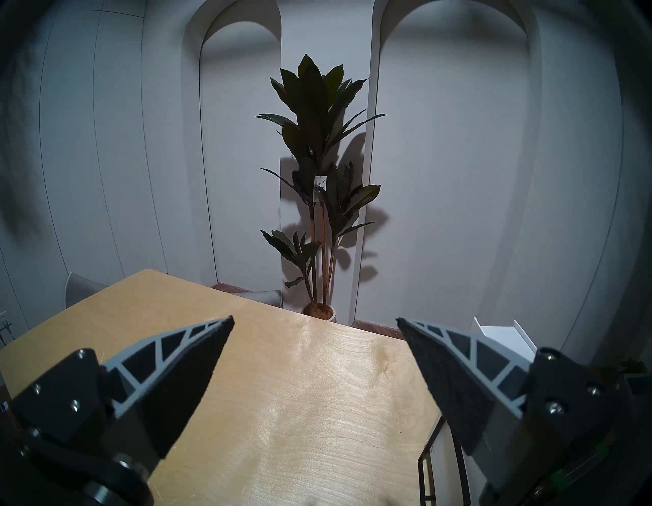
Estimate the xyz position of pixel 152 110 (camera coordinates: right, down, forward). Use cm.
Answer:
(-124.6, -104.6, 162.2)

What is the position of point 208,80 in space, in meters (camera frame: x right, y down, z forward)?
(-0.805, -1.228, 1.606)

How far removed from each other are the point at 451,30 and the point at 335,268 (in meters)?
1.452

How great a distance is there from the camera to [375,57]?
1145 millimetres

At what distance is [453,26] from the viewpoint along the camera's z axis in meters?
1.009

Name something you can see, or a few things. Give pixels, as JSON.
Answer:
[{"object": "short book", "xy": [504, 339]}]

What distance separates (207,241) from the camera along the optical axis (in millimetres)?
2059

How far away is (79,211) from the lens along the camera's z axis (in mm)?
1363

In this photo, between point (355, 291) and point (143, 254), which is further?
point (143, 254)

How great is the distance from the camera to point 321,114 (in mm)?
1002

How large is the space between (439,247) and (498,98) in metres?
0.857

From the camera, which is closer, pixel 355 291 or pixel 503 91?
pixel 503 91

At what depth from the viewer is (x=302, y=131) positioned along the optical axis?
1012 millimetres

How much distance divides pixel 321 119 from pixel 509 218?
3.587 ft

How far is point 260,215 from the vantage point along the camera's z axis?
1.822 metres

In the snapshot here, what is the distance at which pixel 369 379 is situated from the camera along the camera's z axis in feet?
1.519

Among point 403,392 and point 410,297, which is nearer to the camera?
point 403,392

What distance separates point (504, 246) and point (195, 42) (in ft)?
7.813
